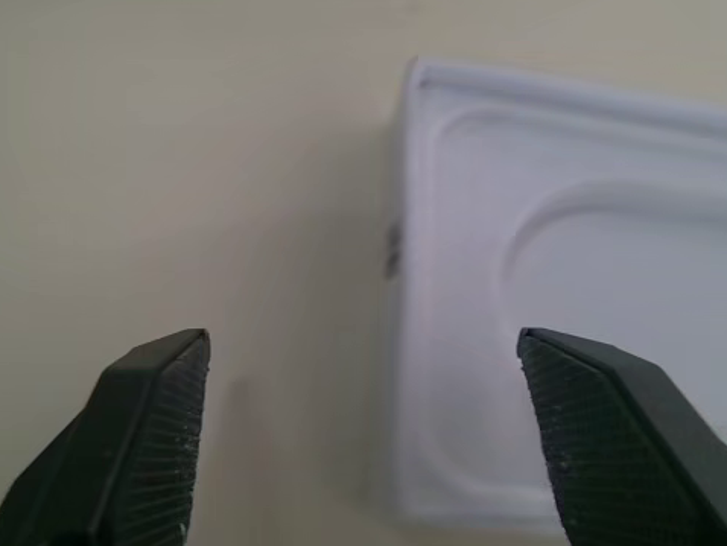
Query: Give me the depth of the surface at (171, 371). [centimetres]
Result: I'd say 7.6 cm.
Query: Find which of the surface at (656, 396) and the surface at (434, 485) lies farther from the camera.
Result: Probably the surface at (434, 485).
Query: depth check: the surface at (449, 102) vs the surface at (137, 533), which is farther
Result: I think the surface at (449, 102).
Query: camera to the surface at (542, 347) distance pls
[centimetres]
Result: It's roughly 9.3 cm from the lens.
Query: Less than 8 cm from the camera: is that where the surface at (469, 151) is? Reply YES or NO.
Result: NO.
